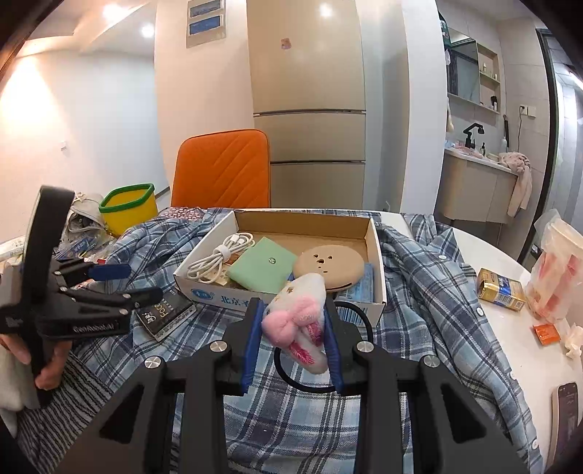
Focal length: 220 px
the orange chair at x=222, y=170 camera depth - 581 millimeters
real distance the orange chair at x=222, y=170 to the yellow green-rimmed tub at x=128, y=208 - 289 millimeters
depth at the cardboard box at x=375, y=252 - 271 millimeters
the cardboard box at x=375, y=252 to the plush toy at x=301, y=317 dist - 203 millimeters
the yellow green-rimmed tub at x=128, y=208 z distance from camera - 373 millimeters
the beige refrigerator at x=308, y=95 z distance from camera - 828 millimeters
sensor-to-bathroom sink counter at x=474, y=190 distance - 1004 millimeters
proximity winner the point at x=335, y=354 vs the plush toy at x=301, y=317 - the point at x=335, y=354
